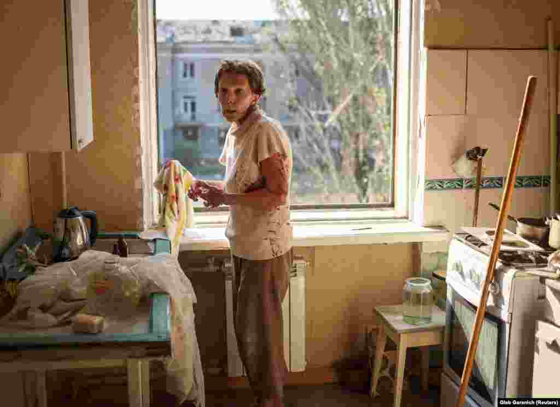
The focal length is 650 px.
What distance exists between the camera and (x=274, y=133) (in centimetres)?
240

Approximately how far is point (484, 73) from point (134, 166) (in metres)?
1.62

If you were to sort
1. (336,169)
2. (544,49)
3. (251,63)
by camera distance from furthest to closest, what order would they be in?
(336,169)
(544,49)
(251,63)

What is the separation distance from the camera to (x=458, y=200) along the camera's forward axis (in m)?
3.03

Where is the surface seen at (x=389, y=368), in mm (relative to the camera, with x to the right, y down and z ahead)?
(518, 780, 3062)

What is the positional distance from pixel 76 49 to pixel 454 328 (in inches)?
70.0

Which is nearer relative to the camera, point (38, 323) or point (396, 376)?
point (38, 323)

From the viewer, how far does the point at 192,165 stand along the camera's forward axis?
382 inches

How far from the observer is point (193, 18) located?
11.6 ft

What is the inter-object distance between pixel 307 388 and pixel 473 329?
1.07 meters

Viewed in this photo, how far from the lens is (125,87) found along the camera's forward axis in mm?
2756

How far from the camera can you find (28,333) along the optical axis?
1672mm

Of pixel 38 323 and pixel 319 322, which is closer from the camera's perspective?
pixel 38 323

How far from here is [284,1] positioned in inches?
207

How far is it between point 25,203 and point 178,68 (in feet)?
25.9

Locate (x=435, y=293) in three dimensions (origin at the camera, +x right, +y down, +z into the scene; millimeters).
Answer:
(739, 426, 3080)

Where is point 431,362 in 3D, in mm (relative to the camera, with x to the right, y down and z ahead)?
(740, 776, 3164)

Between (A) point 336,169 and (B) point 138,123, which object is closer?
(B) point 138,123

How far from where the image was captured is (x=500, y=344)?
2264 mm

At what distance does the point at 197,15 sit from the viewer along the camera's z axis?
11.8 feet

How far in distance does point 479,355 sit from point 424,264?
73 cm

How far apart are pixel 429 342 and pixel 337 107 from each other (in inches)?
131

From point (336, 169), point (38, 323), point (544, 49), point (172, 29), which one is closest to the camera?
point (38, 323)
